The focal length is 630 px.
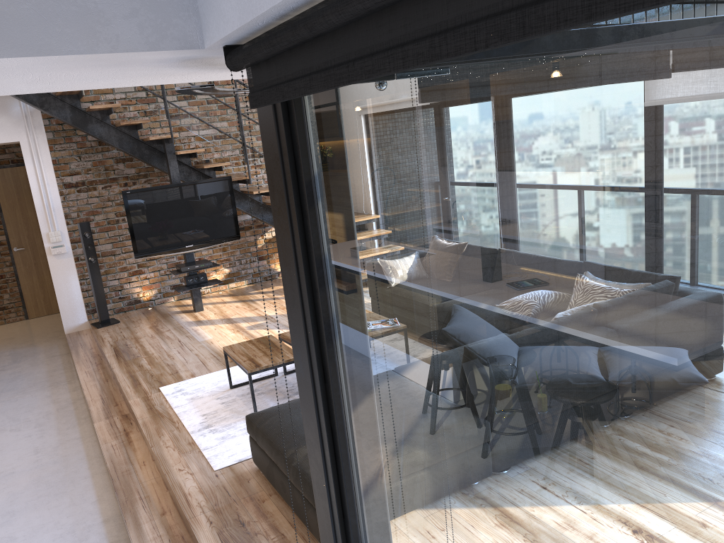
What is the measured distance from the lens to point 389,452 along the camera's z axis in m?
1.26

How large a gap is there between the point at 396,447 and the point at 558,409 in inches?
19.5

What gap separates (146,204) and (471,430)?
6.39m

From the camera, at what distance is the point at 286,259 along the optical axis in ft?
4.68

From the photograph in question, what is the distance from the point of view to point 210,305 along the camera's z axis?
7.60 m

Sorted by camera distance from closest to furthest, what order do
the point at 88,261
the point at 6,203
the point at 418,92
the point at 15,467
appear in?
the point at 418,92 → the point at 15,467 → the point at 88,261 → the point at 6,203

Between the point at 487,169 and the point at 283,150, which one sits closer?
the point at 487,169

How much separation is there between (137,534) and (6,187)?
6754 millimetres

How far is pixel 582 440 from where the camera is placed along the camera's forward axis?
771mm

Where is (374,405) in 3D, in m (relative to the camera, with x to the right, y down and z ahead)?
(0.03, 0.25, 1.28)

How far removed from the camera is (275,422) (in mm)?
3431

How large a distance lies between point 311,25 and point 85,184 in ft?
23.7

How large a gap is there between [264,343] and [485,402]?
4.02 m

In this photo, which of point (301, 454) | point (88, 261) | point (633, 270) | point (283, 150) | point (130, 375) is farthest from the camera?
point (88, 261)

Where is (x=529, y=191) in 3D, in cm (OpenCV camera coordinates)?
(20, -11, 76)

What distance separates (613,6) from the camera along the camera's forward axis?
49cm

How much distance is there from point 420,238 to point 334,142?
0.31 meters

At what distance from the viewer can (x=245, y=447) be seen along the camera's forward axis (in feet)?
13.0

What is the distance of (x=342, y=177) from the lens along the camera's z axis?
3.89 ft

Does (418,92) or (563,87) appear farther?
(418,92)

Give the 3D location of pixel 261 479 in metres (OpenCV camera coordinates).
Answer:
(-0.57, 1.13, 3.58)

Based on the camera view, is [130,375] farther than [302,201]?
Yes

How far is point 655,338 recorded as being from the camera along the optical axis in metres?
0.65
